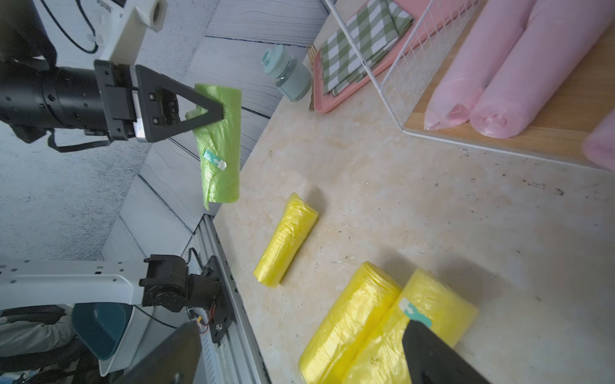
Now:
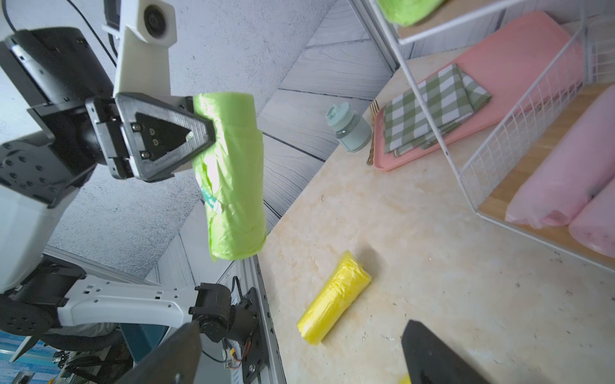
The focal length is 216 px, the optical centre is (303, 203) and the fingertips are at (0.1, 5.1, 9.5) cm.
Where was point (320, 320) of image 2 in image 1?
[274, 262]
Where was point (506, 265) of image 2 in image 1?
[427, 170]
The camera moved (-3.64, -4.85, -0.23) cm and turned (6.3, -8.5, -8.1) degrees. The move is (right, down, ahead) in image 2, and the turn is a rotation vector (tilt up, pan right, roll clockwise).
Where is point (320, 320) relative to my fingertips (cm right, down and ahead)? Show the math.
Match in image 1: (274, 262)
Lens distortion: small, but non-square pixels can throw off triangulation
Estimated depth ≈ 33.2 cm
Right of the camera ≈ 2.7 cm
Down from the camera ≈ 16.7 cm
From the fingertips = (right, down, depth) - fingertips = (2.7, 16.7, 33.2) - (0.1, 5.1, 9.5) = (2.6, 11.6, 23.7) cm
Between the fingers? no
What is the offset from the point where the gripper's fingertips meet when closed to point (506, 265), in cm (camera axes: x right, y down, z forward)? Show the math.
Match in image 1: (427, 170)
Lens distortion: small, but non-square pixels can throw off triangulation
Estimated depth ≈ 23.7 cm
Right of the camera ≈ 22.5 cm
Down from the camera ≈ 6.3 cm
From the fingertips = (right, down, depth) - fingertips = (22.5, 6.3, 23.7) - (0.1, 5.1, 9.5) = (22.4, 1.2, 14.2) cm
Between the fingers? no
